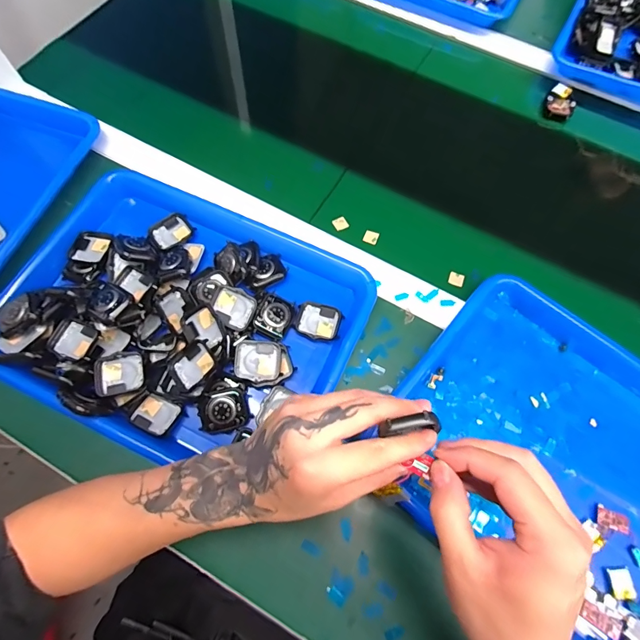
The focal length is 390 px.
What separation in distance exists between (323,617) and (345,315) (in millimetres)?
262

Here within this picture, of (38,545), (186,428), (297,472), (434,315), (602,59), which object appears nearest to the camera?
(297,472)

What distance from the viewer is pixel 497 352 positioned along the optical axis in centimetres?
39.4

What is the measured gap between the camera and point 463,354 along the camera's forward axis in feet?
1.287

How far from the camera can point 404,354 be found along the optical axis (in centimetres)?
39.8

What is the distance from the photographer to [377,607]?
1.062 feet

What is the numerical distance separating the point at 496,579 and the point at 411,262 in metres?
0.313

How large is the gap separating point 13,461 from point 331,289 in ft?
3.537

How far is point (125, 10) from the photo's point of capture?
607 mm

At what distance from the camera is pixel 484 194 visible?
0.628 m

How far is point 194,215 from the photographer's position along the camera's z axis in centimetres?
44.5

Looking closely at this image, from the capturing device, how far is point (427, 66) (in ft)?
1.839

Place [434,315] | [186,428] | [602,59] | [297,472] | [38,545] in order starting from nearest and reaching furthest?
[297,472] < [38,545] < [186,428] < [434,315] < [602,59]

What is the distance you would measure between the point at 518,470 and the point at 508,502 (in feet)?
0.058

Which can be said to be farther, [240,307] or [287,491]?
[240,307]

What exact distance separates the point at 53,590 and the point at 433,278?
0.433 metres

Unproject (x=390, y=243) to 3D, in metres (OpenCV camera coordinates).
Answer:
(0.082, -0.089, 0.452)

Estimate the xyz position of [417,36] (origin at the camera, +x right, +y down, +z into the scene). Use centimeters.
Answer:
(14.5, -42.0, 57.8)

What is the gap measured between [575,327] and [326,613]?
350 mm

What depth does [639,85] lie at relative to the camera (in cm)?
51.9

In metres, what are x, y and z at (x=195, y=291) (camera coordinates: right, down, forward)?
(-0.124, -0.028, 0.388)

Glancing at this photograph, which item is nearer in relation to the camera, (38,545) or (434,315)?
(38,545)

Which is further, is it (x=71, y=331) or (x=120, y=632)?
(x=120, y=632)
